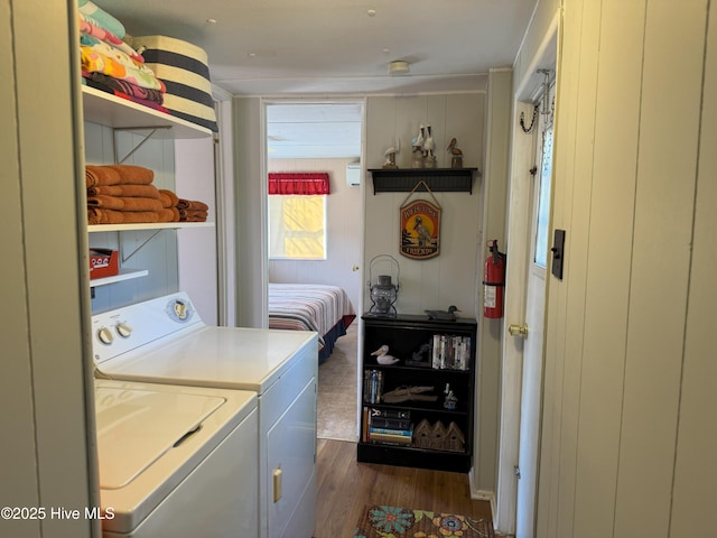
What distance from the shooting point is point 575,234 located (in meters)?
1.12

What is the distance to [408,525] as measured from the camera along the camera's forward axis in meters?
2.39

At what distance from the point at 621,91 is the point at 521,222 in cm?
142

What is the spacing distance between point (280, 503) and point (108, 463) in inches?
32.0

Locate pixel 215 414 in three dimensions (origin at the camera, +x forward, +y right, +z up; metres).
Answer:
(1.34, -0.40, -0.40)

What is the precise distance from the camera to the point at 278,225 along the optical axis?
6.67 metres

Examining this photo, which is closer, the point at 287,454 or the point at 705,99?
the point at 705,99

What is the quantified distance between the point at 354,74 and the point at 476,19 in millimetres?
862

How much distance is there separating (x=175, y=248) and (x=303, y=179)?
14.5ft

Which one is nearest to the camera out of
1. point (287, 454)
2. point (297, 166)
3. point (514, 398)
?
point (287, 454)

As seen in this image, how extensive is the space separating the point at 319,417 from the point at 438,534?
1471mm

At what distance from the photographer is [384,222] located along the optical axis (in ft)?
9.83

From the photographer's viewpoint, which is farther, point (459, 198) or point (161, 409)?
point (459, 198)

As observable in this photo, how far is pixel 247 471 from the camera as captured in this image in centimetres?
143

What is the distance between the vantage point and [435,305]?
2986 millimetres

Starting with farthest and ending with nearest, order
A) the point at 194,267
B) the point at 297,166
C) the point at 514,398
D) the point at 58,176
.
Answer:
the point at 297,166 > the point at 194,267 > the point at 514,398 > the point at 58,176

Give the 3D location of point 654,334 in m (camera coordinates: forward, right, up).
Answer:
(0.65, 0.40, -0.09)

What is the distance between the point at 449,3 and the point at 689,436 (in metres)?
1.60

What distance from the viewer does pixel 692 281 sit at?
21.8 inches

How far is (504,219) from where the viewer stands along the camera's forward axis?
2.44 metres

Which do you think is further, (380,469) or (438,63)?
(380,469)

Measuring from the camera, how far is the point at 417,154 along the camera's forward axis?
9.36 ft

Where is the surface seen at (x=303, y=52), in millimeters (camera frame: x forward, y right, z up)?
(2201, -253, 988)
